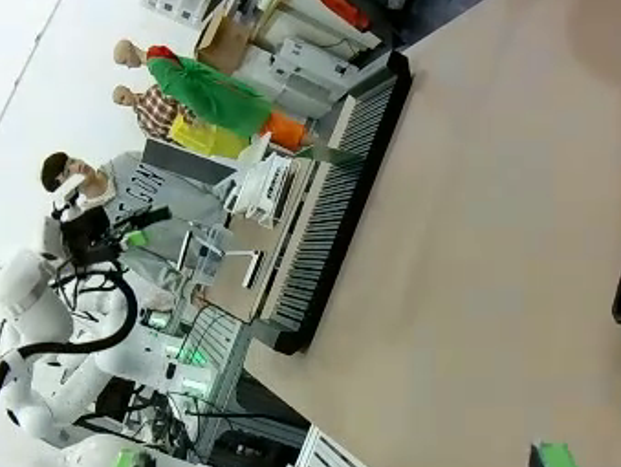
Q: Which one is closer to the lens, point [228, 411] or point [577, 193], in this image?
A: point [577, 193]
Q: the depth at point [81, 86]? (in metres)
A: 5.15
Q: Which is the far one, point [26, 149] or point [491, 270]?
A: point [26, 149]
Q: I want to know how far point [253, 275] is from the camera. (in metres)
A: 2.15
